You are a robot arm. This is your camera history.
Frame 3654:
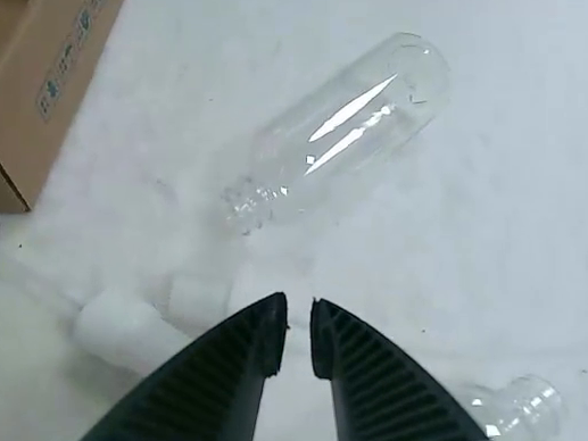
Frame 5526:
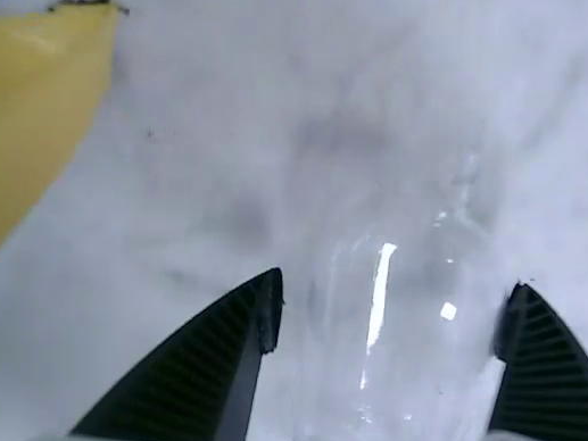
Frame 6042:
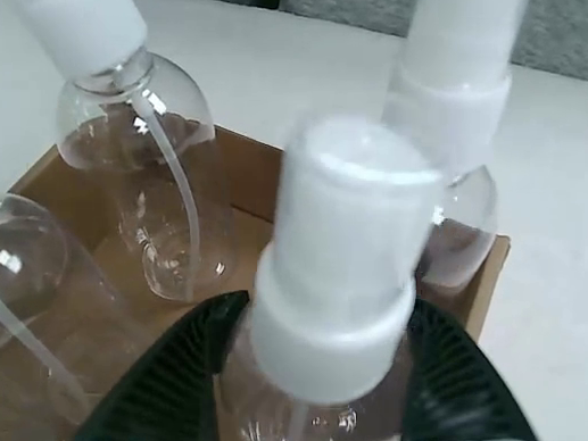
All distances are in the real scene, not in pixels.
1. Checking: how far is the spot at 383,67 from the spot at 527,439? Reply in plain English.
Straight-line distance, the spot at 383,67 to the spot at 527,439: 0.231 m.
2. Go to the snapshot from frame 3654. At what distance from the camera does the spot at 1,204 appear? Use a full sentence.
Measured from the camera, the spot at 1,204 is 0.201 m away.
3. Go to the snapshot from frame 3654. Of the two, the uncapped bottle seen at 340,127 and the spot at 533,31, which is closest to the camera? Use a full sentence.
The nearer to the camera, of the uncapped bottle seen at 340,127 and the spot at 533,31, is the uncapped bottle seen at 340,127.
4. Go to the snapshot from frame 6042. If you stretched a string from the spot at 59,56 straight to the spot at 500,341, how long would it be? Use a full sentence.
The spot at 500,341 lies at a distance from the spot at 59,56 of about 0.176 m.
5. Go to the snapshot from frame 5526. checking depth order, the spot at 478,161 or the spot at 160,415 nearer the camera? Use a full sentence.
Looking at the spot at 478,161 and the spot at 160,415, what sits nearer the lens is the spot at 160,415.
